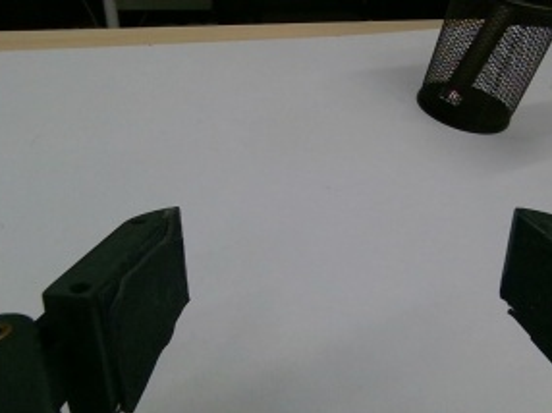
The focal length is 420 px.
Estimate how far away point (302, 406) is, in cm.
15.8
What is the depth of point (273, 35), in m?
0.48
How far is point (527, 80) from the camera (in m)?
0.33
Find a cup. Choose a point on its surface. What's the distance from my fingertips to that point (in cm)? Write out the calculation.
Where the fingertips would meet: pixel (355, 239), depth ≈ 11.2 cm
Cup: pixel (487, 66), depth ≈ 31.1 cm
Ahead = object depth − fingertip depth = 31.1 − 11.2 = 19.9 cm
Right of the fingertips ≈ 11.6 cm
Down from the fingertips ≈ -12.5 cm
Distance = √(ahead² + right² + down²) = √(19.9² + 11.6² + (-12.5)²) = 26.2 cm
